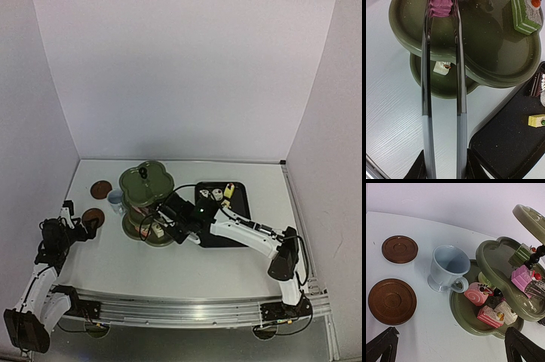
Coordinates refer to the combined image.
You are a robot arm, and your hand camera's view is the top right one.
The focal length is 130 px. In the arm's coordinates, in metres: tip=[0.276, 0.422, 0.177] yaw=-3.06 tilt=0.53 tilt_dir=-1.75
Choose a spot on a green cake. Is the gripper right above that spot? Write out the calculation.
Green cake: at (525, 15)
Going straight down, the gripper lands at: (434, 119)
Offset right in the image: about 0.104 m
Offset up in the image: about 0.147 m
Image right, in the arm's axes = (cos(yaw), sin(yaw)) = (cos(-3.06), sin(-3.06)) = (-0.997, -0.082)
Image up, in the arm's axes = (-sin(yaw), cos(yaw)) = (0.082, -0.997)
Move = offset right * image right + offset up * image up = 0.104 * (-0.997, -0.082) + 0.147 * (0.082, -0.997) = (-0.092, -0.155) m
Target = tip + move = (0.276, 0.422) + (-0.092, -0.155) = (0.184, 0.267) m
Length of the move = sqrt((-0.092)^2 + (-0.155)^2) = 0.180 m
Lined up (within 0.02 m)? 0.180 >= 0.02, so no
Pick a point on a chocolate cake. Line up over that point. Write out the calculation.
Chocolate cake: at (535, 86)
Going straight down, the gripper lands at: (434, 119)
Offset right in the image: about 0.270 m
Offset up in the image: about 0.070 m
Image right, in the arm's axes = (cos(yaw), sin(yaw)) = (cos(-3.06), sin(-3.06)) = (-0.997, -0.082)
Image up, in the arm's axes = (-sin(yaw), cos(yaw)) = (0.082, -0.997)
Move = offset right * image right + offset up * image up = 0.270 * (-0.997, -0.082) + 0.070 * (0.082, -0.997) = (-0.263, -0.092) m
Target = tip + move = (0.276, 0.422) + (-0.263, -0.092) = (0.013, 0.330) m
Length of the move = sqrt((-0.263)^2 + (-0.092)^2) = 0.279 m
Lined up before moving (within 0.02 m)? 0.279 >= 0.02, so no
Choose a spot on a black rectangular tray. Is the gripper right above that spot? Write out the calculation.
Black rectangular tray: at (509, 142)
Going straight down, the gripper lands at: (434, 119)
Offset right in the image: about 0.197 m
Offset up in the image: about -0.079 m
Image right, in the arm's axes = (cos(yaw), sin(yaw)) = (cos(-3.06), sin(-3.06)) = (-0.997, -0.082)
Image up, in the arm's axes = (-sin(yaw), cos(yaw)) = (0.082, -0.997)
Move = offset right * image right + offset up * image up = 0.197 * (-0.997, -0.082) + (-0.079) * (0.082, -0.997) = (-0.203, 0.063) m
Target = tip + move = (0.276, 0.422) + (-0.203, 0.063) = (0.073, 0.485) m
Length of the move = sqrt((-0.203)^2 + 0.063^2) = 0.213 m
Lined up (within 0.02 m)? 0.213 >= 0.02, so no
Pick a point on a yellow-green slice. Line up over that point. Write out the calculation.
Yellow-green slice: at (539, 120)
Going straight down, the gripper lands at: (434, 119)
Offset right in the image: about 0.271 m
Offset up in the image: about -0.023 m
Image right, in the arm's axes = (cos(yaw), sin(yaw)) = (cos(-3.06), sin(-3.06)) = (-0.997, -0.082)
Image up, in the arm's axes = (-sin(yaw), cos(yaw)) = (0.082, -0.997)
Move = offset right * image right + offset up * image up = 0.271 * (-0.997, -0.082) + (-0.023) * (0.082, -0.997) = (-0.272, 0.001) m
Target = tip + move = (0.276, 0.422) + (-0.272, 0.001) = (0.004, 0.423) m
Length of the move = sqrt((-0.272)^2 + 0.001^2) = 0.272 m
Lined up before moving (within 0.02 m)? 0.272 >= 0.02, so no
